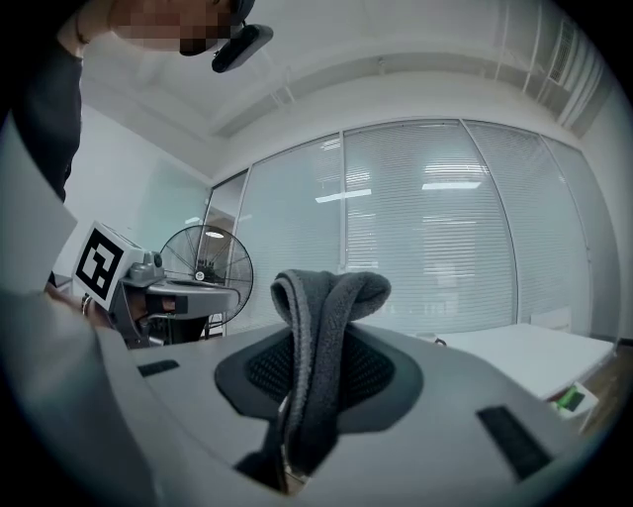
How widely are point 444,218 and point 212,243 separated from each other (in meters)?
1.541

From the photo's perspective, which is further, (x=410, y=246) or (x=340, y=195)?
(x=340, y=195)

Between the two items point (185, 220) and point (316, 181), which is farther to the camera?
point (185, 220)

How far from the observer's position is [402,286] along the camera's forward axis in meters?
0.702

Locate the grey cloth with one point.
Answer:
(330,297)

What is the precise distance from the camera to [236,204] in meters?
1.443

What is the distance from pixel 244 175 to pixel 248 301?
54.13 inches

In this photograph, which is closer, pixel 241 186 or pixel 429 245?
pixel 429 245

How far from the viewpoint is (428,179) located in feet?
2.413

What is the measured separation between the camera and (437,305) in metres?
0.606

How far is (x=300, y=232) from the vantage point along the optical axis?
1014 millimetres

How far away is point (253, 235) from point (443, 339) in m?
1.415

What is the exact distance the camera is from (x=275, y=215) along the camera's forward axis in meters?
1.138

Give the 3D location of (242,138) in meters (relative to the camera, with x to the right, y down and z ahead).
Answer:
(-1.149, -1.694, 1.806)

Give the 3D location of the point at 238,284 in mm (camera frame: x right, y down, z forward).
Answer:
(-644, 281, 1106)

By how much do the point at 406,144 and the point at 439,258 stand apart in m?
0.817

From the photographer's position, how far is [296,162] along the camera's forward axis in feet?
3.897

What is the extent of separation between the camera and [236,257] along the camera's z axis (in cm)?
115.1
